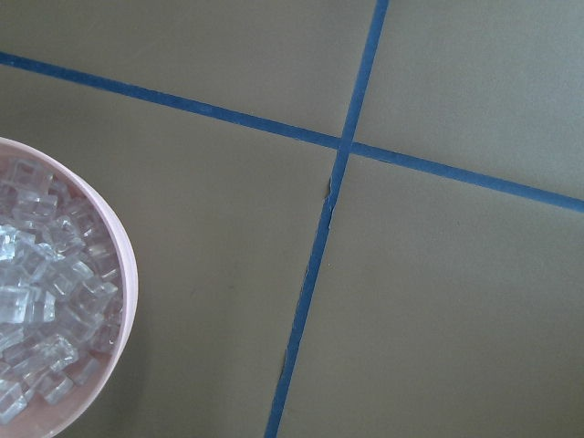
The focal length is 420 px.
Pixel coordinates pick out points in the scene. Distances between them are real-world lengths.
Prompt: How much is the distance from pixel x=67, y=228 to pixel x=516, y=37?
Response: 39.0 centimetres.

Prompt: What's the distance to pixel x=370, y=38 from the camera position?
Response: 35.9 centimetres.

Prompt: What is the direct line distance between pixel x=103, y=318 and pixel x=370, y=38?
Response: 30.6 centimetres.

